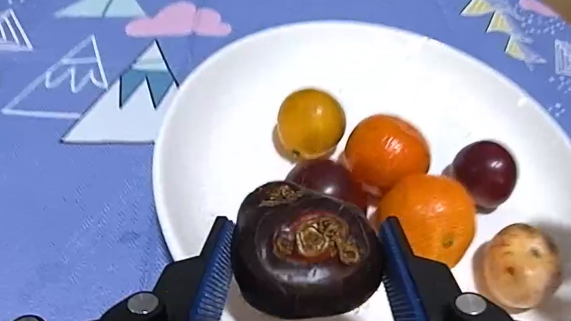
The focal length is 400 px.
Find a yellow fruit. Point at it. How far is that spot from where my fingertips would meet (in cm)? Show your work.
Where the fingertips would meet: pixel (304, 234), depth ≈ 13.1 cm
Yellow fruit: pixel (309, 127), depth ≈ 20.4 cm
Forward = object depth - fingertip depth = 20.4 - 13.1 = 7.3 cm
Right of the fingertips ≈ 0.2 cm
Down from the fingertips ≈ -3.6 cm
Total distance = √(forward² + right² + down²) = √(7.3² + 0.2² + (-3.6)²) = 8.1 cm
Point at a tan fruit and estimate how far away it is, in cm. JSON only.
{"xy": [516, 269], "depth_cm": 15.9}
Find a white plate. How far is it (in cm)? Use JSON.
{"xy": [214, 150], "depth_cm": 21.0}
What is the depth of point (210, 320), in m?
0.084
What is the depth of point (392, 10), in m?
0.385
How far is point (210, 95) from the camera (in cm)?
22.1
